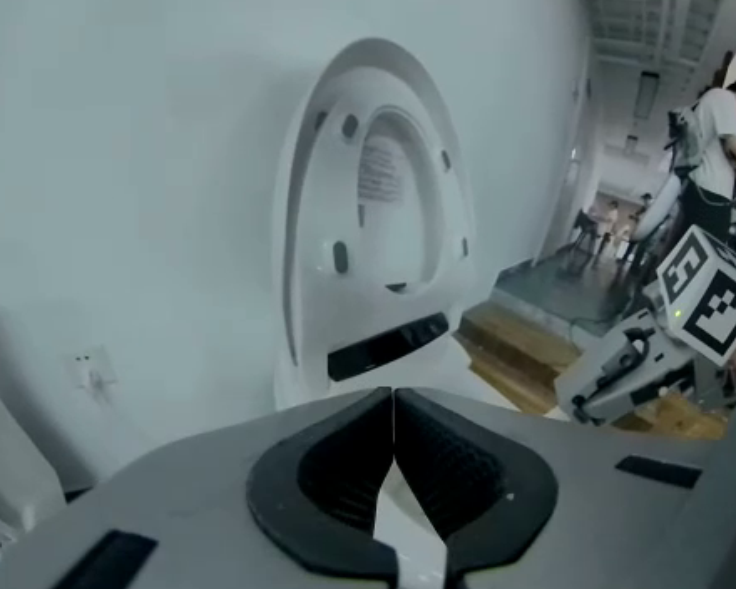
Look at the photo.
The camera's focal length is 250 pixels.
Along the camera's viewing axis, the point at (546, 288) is 1529 millimetres out.
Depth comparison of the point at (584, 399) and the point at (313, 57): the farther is the point at (313, 57).
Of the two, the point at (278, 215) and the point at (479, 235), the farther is the point at (479, 235).
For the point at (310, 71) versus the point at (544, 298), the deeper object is the point at (544, 298).
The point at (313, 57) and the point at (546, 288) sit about 1842 millimetres from each other.
